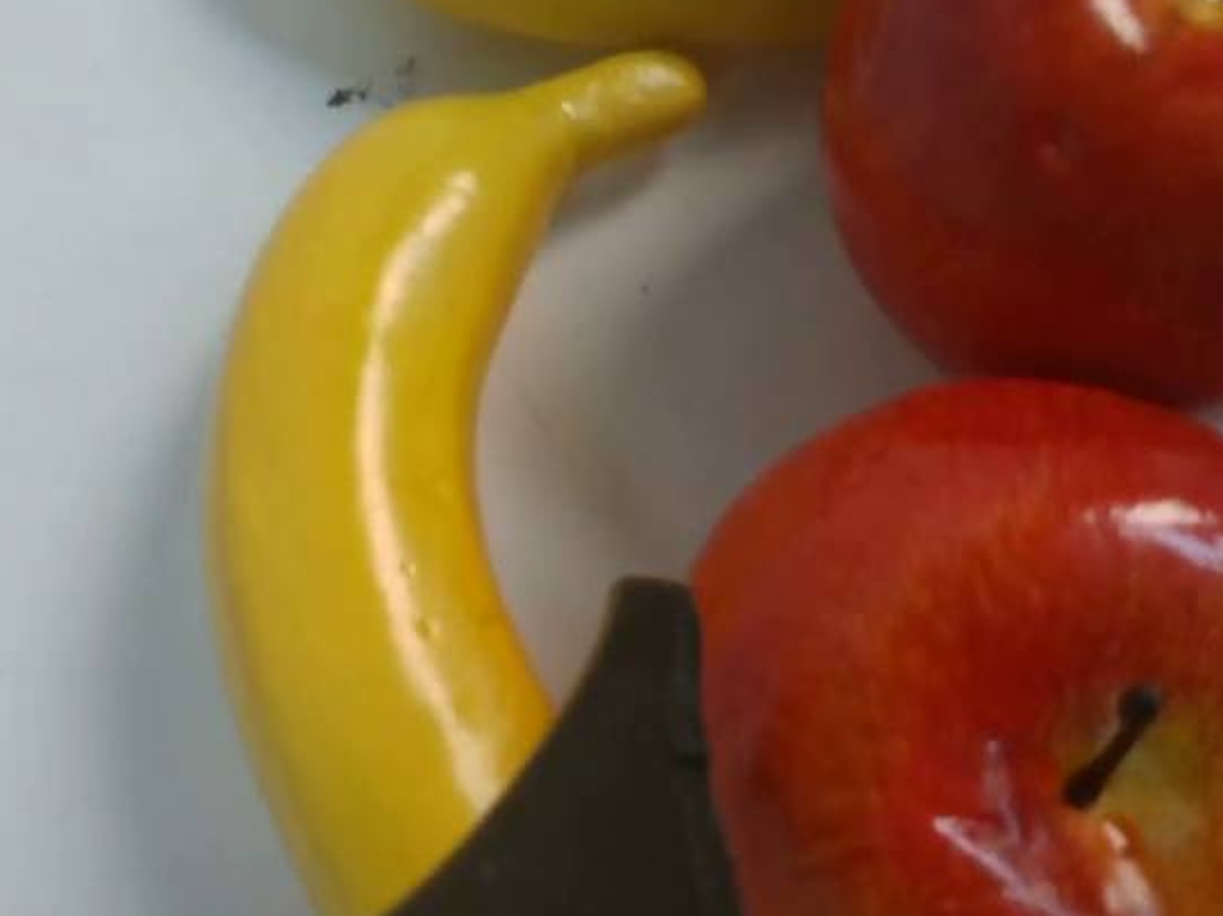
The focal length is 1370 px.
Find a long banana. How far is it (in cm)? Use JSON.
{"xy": [383, 685], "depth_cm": 15.9}
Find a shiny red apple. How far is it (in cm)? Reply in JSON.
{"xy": [1014, 614], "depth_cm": 12.0}
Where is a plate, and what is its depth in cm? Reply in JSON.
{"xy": [114, 35], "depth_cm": 23.6}
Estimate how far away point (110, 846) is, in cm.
19.4
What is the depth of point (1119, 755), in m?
0.118
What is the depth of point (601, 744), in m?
0.081
